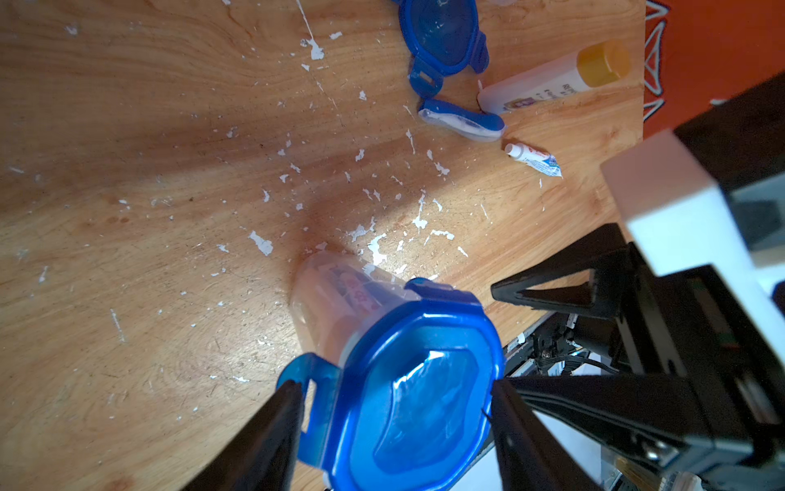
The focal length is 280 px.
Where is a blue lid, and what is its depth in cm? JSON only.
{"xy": [396, 433], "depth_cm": 10.4}
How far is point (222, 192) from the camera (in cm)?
18.8
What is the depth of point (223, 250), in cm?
19.3
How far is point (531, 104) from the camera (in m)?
0.257
